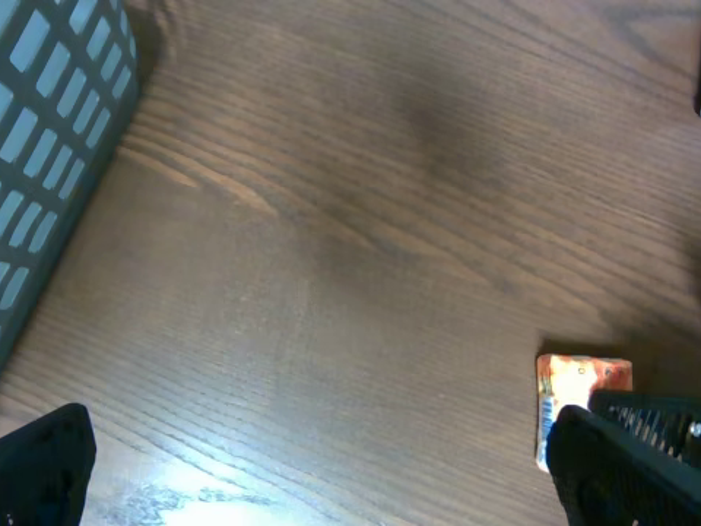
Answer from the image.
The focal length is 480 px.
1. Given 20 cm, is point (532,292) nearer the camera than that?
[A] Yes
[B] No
B
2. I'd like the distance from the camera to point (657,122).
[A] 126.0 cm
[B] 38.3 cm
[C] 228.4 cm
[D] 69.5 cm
B
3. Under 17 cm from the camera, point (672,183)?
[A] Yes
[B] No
B
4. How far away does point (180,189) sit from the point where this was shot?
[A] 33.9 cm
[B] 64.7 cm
A
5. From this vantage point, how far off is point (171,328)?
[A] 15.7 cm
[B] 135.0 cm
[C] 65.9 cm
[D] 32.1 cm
D
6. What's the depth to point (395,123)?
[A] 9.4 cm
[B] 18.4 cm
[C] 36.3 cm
C
